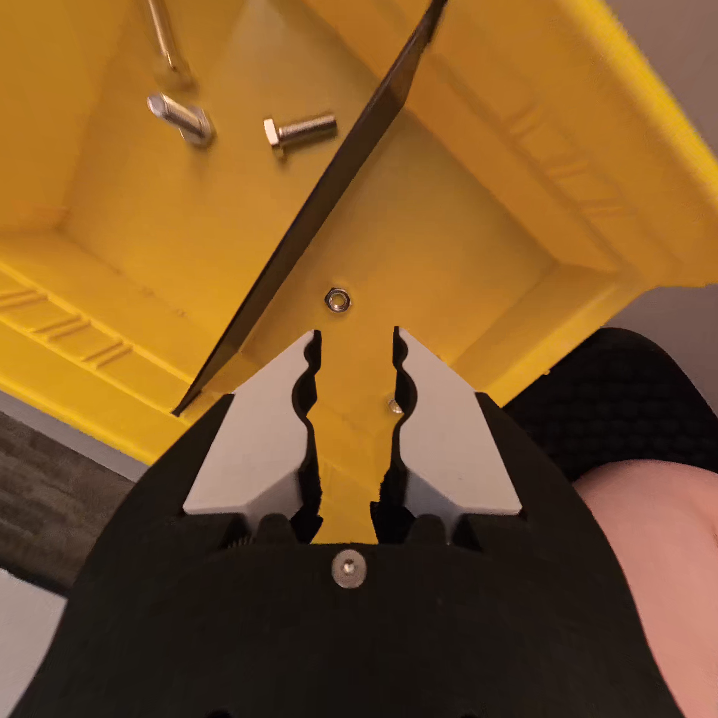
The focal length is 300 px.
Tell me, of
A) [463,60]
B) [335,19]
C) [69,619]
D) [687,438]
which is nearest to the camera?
[69,619]

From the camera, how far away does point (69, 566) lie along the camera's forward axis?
1.61m

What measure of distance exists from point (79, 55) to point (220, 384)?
0.17m

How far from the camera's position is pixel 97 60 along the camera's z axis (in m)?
0.15

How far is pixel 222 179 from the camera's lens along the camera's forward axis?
0.18 meters

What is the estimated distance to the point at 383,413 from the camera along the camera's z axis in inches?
9.51

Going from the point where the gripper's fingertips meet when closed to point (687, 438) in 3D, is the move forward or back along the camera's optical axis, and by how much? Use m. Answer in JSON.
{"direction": "forward", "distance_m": 0.070}

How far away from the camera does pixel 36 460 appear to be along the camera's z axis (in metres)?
1.29

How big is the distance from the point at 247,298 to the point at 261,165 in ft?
0.31

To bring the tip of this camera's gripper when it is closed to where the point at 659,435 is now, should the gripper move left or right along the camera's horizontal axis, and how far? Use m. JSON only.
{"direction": "right", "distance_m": 0.223}

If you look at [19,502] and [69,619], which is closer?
[69,619]

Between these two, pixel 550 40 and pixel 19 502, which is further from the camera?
pixel 19 502

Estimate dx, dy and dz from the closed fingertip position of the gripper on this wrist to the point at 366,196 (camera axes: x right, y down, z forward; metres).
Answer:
(0.005, -0.081, 0.025)

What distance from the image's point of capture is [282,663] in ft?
0.13

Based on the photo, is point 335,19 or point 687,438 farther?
point 687,438

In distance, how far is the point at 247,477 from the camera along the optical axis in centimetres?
6.9

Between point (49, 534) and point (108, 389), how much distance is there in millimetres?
2156

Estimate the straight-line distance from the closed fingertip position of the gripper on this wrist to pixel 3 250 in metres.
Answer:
0.19

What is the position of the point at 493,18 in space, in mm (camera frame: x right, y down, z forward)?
(38, -97, 86)

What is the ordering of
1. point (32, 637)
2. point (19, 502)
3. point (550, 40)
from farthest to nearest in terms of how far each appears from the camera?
point (32, 637) → point (19, 502) → point (550, 40)

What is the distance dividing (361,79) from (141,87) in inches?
4.59

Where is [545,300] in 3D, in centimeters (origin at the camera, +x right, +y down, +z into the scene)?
(11.1, -3.5, 17.9)

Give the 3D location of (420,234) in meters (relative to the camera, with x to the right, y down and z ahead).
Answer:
(0.038, -0.076, 0.185)

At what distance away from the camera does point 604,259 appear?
14.8 centimetres

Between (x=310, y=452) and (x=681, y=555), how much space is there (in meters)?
0.24

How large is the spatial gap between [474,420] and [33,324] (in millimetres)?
200

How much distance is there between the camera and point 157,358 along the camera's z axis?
0.17m
